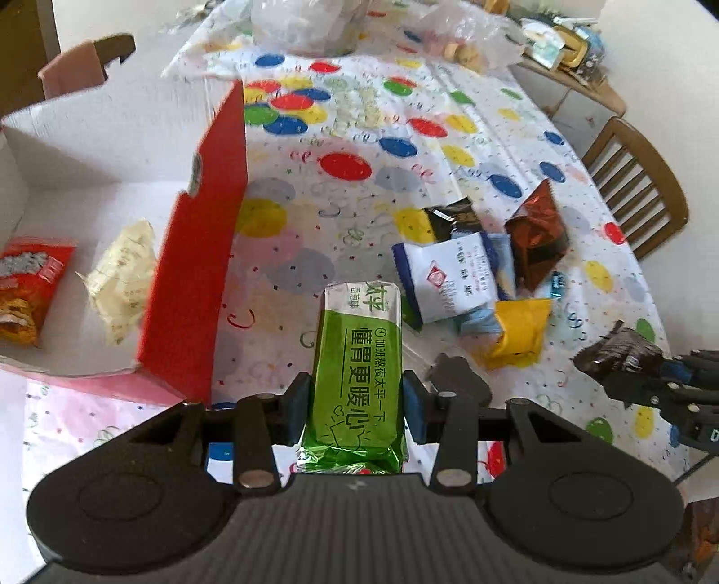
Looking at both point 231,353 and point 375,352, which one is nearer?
point 375,352

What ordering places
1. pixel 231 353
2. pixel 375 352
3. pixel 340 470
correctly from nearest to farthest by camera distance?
pixel 340 470, pixel 375 352, pixel 231 353

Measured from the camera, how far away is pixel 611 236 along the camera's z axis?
0.351 metres

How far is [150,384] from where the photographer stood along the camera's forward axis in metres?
0.111

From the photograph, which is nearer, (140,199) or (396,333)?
(396,333)

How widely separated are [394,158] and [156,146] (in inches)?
8.88

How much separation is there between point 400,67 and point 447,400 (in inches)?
20.51

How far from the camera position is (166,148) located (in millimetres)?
225

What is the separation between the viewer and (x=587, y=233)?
0.339 meters

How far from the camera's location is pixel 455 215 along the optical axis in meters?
0.250

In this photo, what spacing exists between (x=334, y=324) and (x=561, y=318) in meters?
0.229

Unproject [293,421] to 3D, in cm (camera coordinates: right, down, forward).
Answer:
(-2.0, 3.8, 10.0)

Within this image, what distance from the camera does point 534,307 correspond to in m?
0.226

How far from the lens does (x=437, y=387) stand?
0.701ft

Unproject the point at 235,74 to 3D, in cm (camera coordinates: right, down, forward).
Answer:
(-16.3, -30.2, 35.8)

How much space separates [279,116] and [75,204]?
233 mm

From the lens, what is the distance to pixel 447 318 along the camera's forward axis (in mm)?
226

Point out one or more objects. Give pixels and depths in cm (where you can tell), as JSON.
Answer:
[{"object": "red snack bag", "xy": [27, 288]}, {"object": "wooden chair", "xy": [638, 184]}, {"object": "green snack packet", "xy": [360, 369], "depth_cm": 13.8}, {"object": "red box", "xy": [198, 270], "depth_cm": 16.0}, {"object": "pale packet", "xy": [122, 279], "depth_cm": 16.6}]
